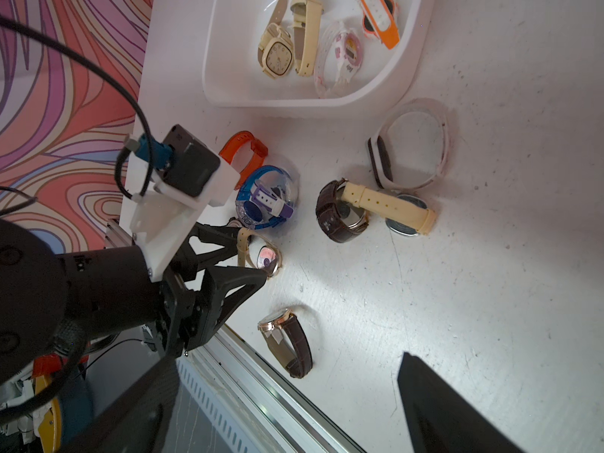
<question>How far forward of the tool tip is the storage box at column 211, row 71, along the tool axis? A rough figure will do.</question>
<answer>31 cm</answer>
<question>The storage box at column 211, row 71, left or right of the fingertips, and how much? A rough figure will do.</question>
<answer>11 cm left</answer>
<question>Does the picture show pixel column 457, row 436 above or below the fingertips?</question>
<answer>below</answer>
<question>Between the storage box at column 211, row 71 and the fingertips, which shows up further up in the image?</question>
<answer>the storage box at column 211, row 71</answer>
